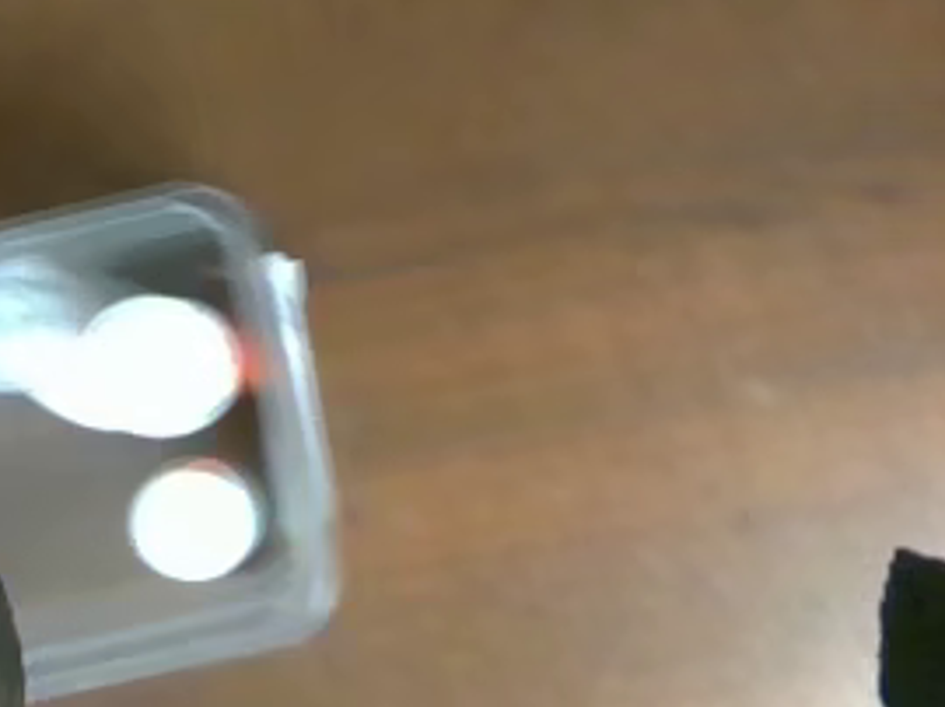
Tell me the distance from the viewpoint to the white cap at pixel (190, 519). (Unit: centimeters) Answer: 30.4 centimeters
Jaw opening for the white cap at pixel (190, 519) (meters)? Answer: 0.035 meters
